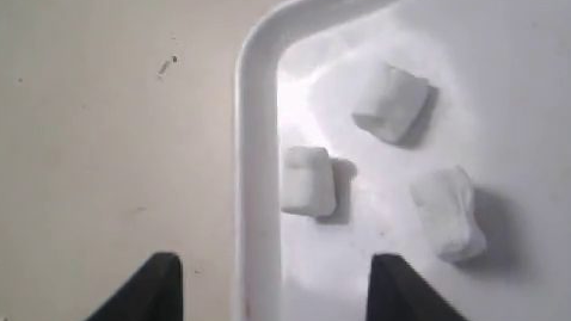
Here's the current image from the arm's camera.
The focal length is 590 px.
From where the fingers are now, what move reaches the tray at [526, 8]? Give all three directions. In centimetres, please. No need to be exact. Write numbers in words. Nine centimetres right, then four centimetres up, then ten centimetres forward
